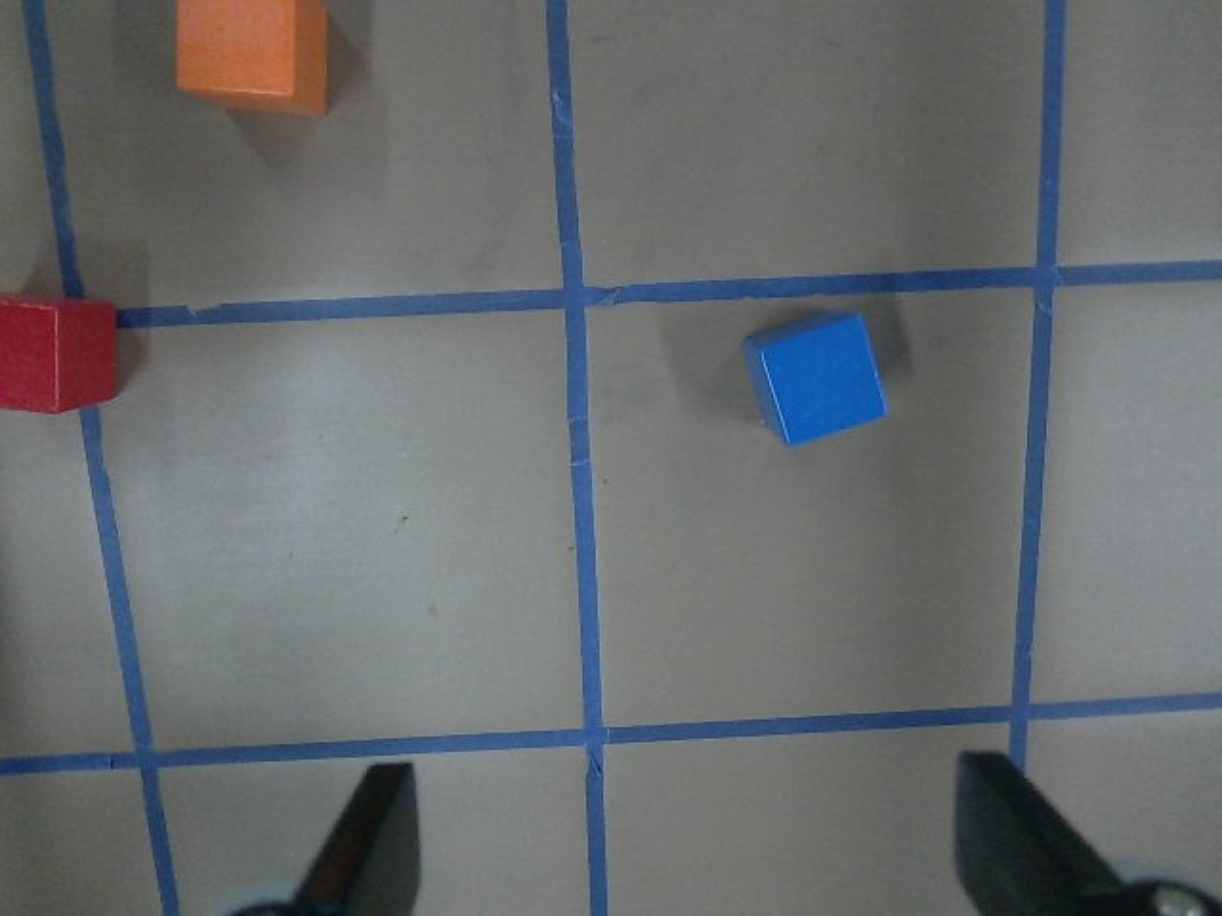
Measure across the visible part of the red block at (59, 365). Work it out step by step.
True size ≈ 4.9 cm
Opposite edges: (59, 300), (59, 411)
Size in the image = 411 - 300 = 111 px
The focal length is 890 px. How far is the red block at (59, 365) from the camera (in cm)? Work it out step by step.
Depth = focal length × true size / size in the image = 890 × 4.9 / 111 = 39.3 cm
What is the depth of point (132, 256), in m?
0.430
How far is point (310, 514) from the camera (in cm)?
46.1
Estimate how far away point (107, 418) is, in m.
0.447
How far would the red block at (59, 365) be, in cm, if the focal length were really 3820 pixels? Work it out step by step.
Depth = focal length × true size / size in the image = 3820 × 4.9 / 111 = 168.6 cm
